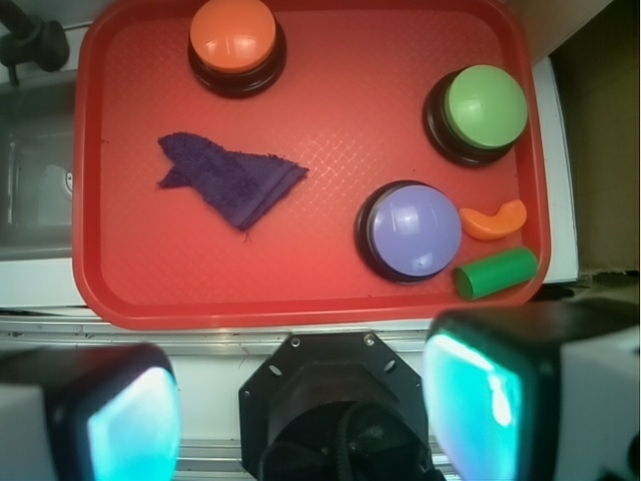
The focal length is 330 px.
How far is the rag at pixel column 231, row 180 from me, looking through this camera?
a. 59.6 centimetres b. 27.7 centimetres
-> b
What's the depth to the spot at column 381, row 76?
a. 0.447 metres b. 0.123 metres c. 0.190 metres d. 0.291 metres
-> d
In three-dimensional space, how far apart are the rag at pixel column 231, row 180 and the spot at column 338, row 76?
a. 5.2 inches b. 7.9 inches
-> a
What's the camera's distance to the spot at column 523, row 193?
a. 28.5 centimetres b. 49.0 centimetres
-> a
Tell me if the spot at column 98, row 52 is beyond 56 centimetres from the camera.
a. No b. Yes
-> a
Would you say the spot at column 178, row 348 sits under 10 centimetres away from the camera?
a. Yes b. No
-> b
